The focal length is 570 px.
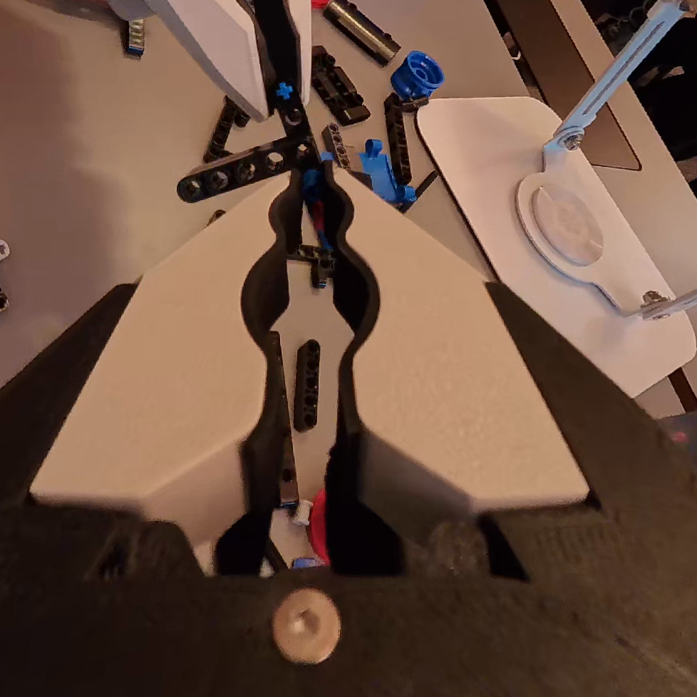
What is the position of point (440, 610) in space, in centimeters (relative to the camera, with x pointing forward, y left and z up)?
(5.7, -0.8, -2.2)

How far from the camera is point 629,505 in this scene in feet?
0.231

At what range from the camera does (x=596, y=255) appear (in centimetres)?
39.4

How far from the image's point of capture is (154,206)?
0.248 m

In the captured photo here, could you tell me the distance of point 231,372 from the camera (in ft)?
0.262

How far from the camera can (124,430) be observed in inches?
2.84

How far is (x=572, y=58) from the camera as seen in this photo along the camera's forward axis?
0.522 metres

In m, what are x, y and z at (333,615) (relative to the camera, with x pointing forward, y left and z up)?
(0.058, 0.002, -0.023)

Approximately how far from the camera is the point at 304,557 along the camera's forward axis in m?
0.238

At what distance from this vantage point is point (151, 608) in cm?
5.5

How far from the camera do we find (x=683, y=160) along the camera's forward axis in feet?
7.149

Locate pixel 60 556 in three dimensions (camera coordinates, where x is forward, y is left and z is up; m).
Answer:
(0.062, 0.029, -0.020)
